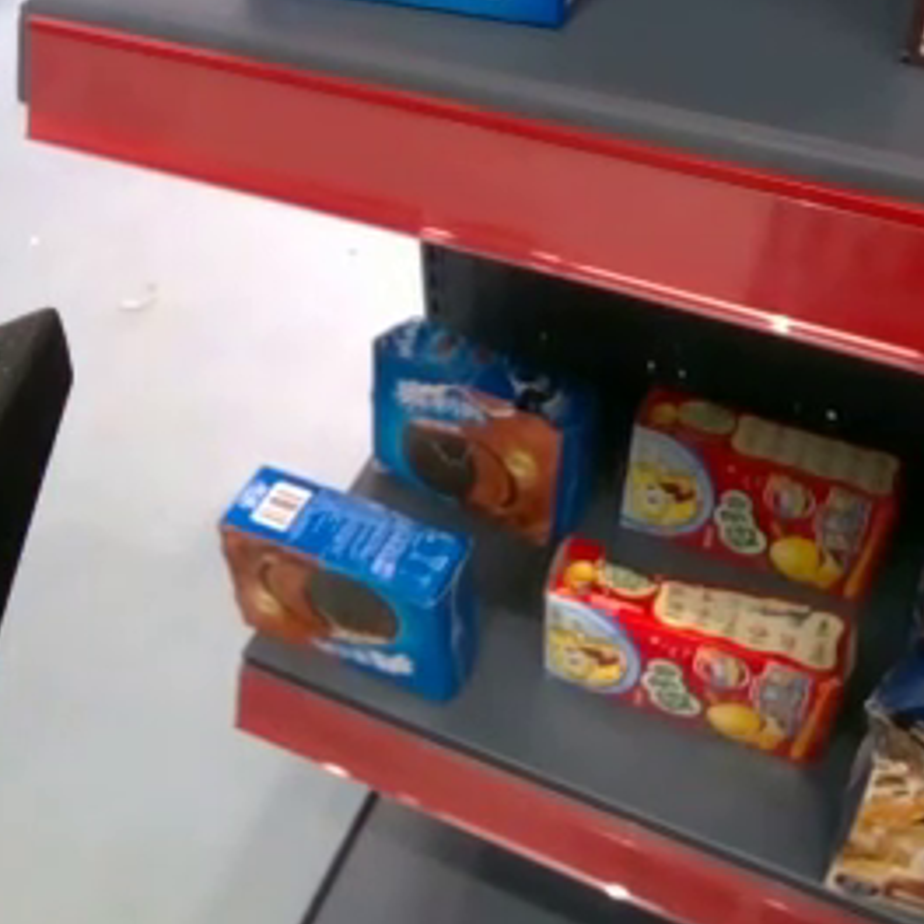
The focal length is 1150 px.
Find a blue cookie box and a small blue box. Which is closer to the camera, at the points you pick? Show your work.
Blue cookie box: at (404, 558), depth ≈ 58.2 cm
Small blue box: at (481, 421), depth ≈ 66.2 cm
Depths: 58.2 < 66.2
Closer: blue cookie box
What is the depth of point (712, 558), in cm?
67.4
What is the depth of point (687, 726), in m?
0.604
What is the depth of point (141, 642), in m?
1.296
